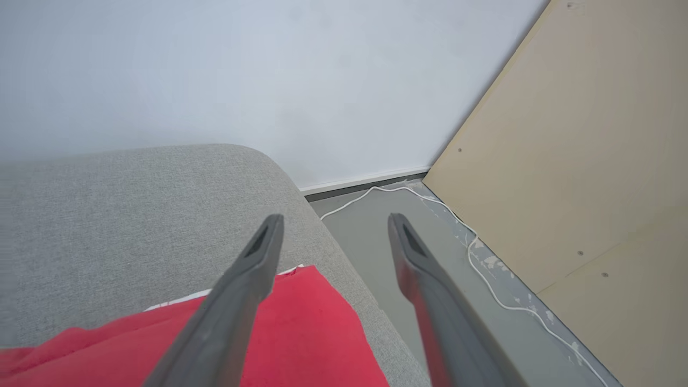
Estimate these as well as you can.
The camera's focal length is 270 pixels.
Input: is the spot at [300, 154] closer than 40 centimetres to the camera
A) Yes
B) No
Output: B
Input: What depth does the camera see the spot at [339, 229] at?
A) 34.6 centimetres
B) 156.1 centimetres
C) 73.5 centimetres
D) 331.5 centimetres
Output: C
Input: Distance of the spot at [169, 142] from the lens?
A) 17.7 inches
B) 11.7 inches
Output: A
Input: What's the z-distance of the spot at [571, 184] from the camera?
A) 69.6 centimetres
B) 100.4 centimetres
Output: A
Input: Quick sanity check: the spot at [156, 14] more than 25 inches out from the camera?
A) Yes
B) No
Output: B
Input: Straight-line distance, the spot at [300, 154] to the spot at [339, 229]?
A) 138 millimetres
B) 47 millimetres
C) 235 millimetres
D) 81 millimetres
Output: C
